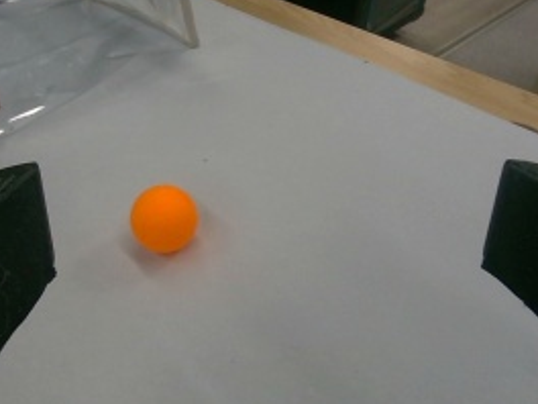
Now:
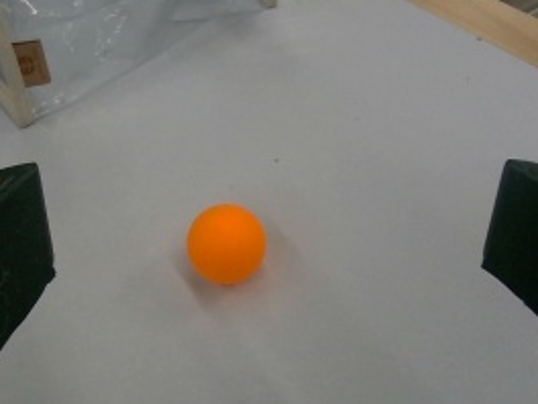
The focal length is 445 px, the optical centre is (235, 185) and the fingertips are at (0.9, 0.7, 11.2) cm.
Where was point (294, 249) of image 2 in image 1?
[224, 226]
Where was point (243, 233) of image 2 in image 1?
[178, 207]
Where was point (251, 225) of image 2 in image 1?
[185, 202]
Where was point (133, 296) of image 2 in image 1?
[84, 274]
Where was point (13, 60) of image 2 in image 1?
out of view
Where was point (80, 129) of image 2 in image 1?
[28, 149]
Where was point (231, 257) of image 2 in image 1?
[169, 226]
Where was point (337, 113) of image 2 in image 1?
[255, 123]
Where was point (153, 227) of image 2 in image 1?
[100, 219]
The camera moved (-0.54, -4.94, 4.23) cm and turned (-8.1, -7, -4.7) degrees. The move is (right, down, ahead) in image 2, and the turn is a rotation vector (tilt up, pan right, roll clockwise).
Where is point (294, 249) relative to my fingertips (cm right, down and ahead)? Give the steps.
Same point in image 1: (224, 226)
Lens distortion: small
Without the rotation = (224, 226) rotated by (8.1, 7, 4.7) degrees = (278, 164)
Disparity in y = 164 - 249 = -85 px
Pixels from centre = 164 - 185 = -21 px
Depth = (focal length * move down - pixels from centre * move ahead) / disparity = (445 * (-4.94) - (-21) * 4.23) / (-85) = (-2198.3 - (-88.83)) / (-85) = -2109.47 / (-85) = 24.8 cm
Right of the camera = (x - centre x) * depth / focal length = (294 - 235) * 24.8 / 445 = 3.3 cm
Down from the camera = (y - centre y) * depth / focal length = (249 - 185) * 24.8 / 445 = 3.6 cm
Offset = (right, down, depth) - fingertips = (3.3, 3.6, 24.8) - (0.9, 0.7, 11.2) = (2.4, 2.9, 13.6) cm
Between the fingers? no
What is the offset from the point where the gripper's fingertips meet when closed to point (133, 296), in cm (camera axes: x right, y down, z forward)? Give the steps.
Same point in image 1: (84, 274)
Lens distortion: small
Without the rotation = (84, 274) rotated by (8.1, 7, 4.7) degrees = (141, 198)
Disparity in y = 198 - 296 = -98 px
Pixels from centre = 198 - 185 = 13 px
Depth = (focal length * move down - pixels from centre * move ahead) / disparity = (445 * (-4.94) - 13 * 4.23) / (-98) = (-2198.3 - 54.99) / (-98) = -2253.29 / (-98) = 23.0 cm
Right of the camera = (x - centre x) * depth / focal length = (133 - 235) * 23.0 / 445 = -5.3 cm
Down from the camera = (y - centre y) * depth / focal length = (296 - 185) * 23.0 / 445 = 5.7 cm
Offset = (right, down, depth) - fingertips = (-5.3, 5.7, 23.0) - (0.9, 0.7, 11.2) = (-6.2, 5.0, 11.8) cm
Between the fingers? no
